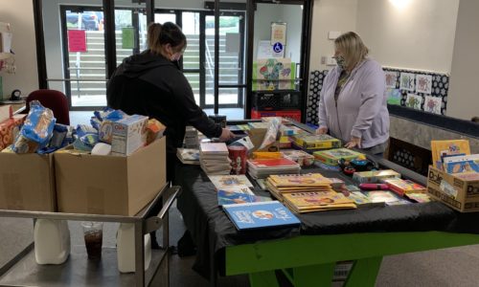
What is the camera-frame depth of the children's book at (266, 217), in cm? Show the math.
Edges: (221, 206), (300, 223)
True span across the line of sight ≈ 30.6 cm
Span in the image = √((300 − 221)² + (223 − 206)²) = 81 px
Focal length ≈ 430 px
Depth = focal length × true span / span in the image = 430 × 30.6 / 81 = 162.4 cm
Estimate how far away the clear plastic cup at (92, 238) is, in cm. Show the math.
Edges: (92, 221), (92, 259)
True span across the line of sight ≈ 16.3 cm
Span in the image = 259 − 221 = 38 px
Depth = focal length × true span / span in the image = 430 × 16.3 / 38 = 184.4 cm
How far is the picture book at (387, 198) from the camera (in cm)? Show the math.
Edges: (364, 193), (410, 201)
True span across the line of sight ≈ 20.9 cm
Span in the image = √((410 − 364)² + (201 − 193)²) = 47 px
Depth = focal length × true span / span in the image = 430 × 20.9 / 47 = 191.2 cm
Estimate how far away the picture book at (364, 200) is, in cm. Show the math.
Edges: (349, 192), (381, 206)
True span across the line of sight ≈ 15.4 cm
Span in the image = √((381 − 349)² + (206 − 192)²) = 35 px
Depth = focal length × true span / span in the image = 430 × 15.4 / 35 = 189.2 cm
